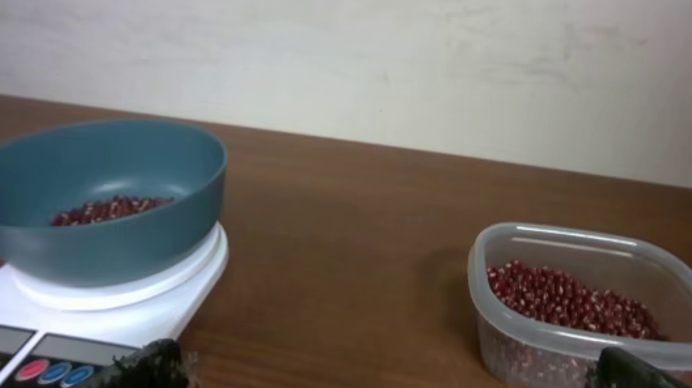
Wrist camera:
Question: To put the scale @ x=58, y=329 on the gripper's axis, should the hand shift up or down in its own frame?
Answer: It's down.

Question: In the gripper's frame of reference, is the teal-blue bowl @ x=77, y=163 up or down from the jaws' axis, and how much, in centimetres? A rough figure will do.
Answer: Go 4 centimetres down.

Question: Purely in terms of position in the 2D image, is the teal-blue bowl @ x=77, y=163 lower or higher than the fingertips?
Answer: In the 2D image, the teal-blue bowl @ x=77, y=163 appears higher than the fingertips.

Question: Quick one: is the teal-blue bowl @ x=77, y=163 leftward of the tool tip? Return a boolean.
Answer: true

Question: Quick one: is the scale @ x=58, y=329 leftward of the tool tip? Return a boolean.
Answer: true

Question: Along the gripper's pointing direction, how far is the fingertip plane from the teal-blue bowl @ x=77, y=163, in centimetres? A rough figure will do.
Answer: 27 centimetres along the approach axis.

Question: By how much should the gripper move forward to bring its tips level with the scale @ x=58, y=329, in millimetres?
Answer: Roughly 144 millimetres.

